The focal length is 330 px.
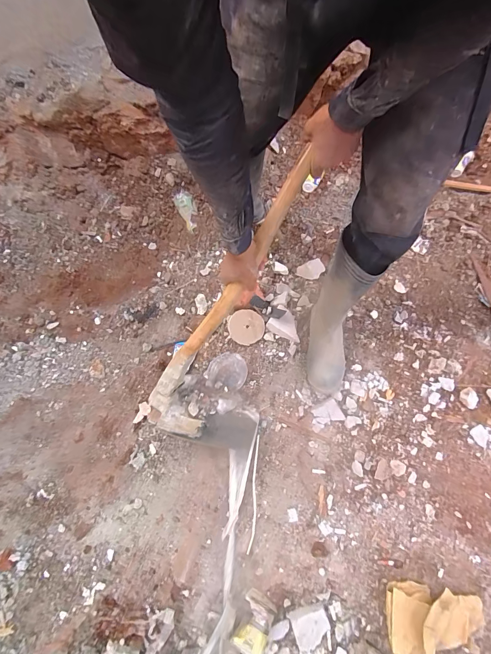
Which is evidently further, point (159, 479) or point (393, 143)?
point (159, 479)

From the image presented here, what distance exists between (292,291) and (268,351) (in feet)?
0.694

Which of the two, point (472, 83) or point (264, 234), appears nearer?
point (472, 83)

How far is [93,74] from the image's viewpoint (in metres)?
1.017

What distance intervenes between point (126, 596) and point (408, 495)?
2.171ft

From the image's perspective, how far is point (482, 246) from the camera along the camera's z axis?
3.539 ft

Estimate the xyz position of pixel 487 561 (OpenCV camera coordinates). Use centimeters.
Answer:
(51.5, 49.9, 70.3)

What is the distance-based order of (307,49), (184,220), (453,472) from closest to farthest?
(307,49)
(453,472)
(184,220)

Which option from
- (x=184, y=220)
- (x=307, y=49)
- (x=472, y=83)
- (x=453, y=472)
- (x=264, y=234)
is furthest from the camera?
(x=184, y=220)

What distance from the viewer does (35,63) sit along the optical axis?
3.408ft

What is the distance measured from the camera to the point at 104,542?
0.752m

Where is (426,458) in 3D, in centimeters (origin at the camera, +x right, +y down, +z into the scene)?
(44.0, 32.0, 80.1)

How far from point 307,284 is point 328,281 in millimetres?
239

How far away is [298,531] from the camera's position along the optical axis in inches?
29.26

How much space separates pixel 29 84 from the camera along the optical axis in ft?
3.389

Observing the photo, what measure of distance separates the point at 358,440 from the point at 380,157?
2.088 feet

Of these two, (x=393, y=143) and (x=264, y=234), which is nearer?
(x=393, y=143)

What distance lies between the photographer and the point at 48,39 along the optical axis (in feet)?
3.289

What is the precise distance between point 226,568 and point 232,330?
1.874 feet

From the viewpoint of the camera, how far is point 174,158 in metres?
1.182

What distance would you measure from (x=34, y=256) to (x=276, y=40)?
104.0 cm

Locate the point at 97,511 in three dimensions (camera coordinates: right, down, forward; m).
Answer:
(-0.354, 0.442, 0.789)

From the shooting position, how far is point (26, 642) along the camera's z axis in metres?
0.683
